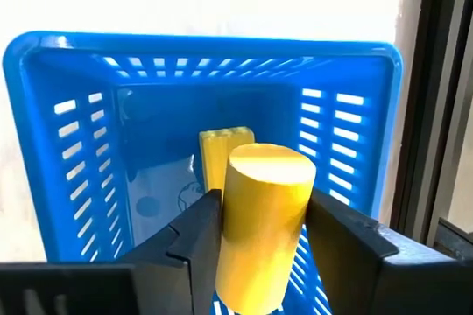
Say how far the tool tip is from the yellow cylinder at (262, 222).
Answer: 2.1 cm
